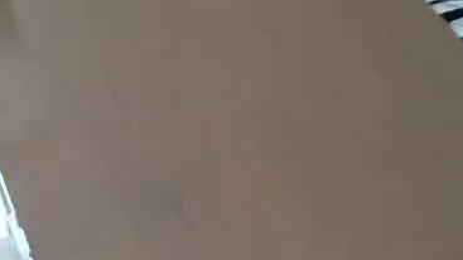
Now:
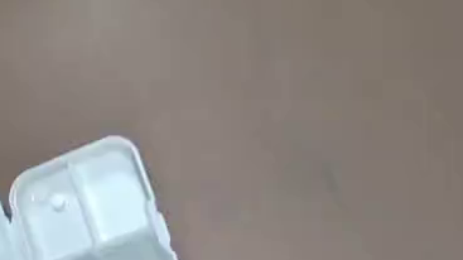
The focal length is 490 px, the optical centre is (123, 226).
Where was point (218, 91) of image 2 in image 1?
[80, 135]
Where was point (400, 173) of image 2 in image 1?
[235, 202]
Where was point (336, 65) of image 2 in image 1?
[178, 118]
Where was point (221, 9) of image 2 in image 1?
[83, 73]
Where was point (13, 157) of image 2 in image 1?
out of view
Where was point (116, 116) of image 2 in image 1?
out of view
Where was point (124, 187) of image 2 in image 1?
out of view
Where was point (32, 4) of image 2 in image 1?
out of view
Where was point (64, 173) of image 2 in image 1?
out of view
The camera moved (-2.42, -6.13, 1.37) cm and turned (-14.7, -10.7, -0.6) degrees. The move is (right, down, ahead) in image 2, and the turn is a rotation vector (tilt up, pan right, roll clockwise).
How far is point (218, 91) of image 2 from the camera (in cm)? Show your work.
Match in image 1: (80, 135)
Lens distortion: small
With the camera's turn undone = (80, 135) rotated by (14.7, 10.7, 0.6) degrees = (174, -5)
Disparity in y = -5 - 91 = -96 px
Pixels from centre = -5 - 226 = -231 px
Depth = (focal length * move down - pixels from centre * move ahead) / disparity = (490 * (-6.13) - (-231) * 1.37) / (-96) = (-3003.7 - (-316.47)) / (-96) = -2687.23 / (-96) = 28.0 cm
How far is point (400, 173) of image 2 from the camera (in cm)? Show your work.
Match in image 1: (235, 202)
Lens distortion: small
With the camera's turn undone = (235, 202) rotated by (14.7, 10.7, 0.6) degrees = (347, 67)
Disparity in y = 67 - 173 = -106 px
Pixels from centre = 67 - 226 = -159 px
Depth = (focal length * move down - pixels from centre * move ahead) / disparity = (490 * (-6.13) - (-159) * 1.37) / (-106) = (-3003.7 - (-217.83)) / (-106) = -2785.87 / (-106) = 26.3 cm
